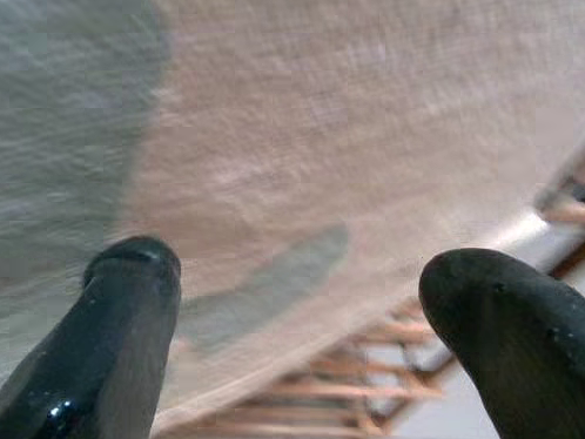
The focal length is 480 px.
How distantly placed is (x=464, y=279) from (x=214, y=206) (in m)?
0.05

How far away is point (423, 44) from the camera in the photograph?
0.10 m

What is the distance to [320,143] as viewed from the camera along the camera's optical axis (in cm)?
10.3

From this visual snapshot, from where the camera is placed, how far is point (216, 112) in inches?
3.32

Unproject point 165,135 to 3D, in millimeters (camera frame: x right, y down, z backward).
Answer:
(-23, -15, -83)

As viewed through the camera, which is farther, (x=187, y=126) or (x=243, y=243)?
(x=243, y=243)

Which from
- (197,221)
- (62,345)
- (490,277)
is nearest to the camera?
(62,345)

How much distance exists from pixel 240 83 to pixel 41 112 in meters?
0.03

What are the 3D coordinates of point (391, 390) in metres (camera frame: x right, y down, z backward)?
(0.123, 0.212, -0.585)

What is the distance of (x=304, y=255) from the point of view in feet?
0.47

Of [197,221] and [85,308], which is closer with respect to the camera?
[85,308]

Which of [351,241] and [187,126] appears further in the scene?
[351,241]

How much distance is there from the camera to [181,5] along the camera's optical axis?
0.07 metres

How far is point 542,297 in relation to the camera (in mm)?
71

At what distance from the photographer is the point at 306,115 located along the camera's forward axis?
0.10 meters

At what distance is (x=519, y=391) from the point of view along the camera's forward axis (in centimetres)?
7.5

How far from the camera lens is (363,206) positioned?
135 millimetres

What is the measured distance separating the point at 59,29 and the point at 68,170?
0.03m

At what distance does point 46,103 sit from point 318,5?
0.04m

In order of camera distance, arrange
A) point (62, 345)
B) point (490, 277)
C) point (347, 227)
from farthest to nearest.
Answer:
point (347, 227), point (490, 277), point (62, 345)

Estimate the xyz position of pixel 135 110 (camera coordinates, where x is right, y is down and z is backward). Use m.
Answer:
(-0.026, -0.018, -0.077)
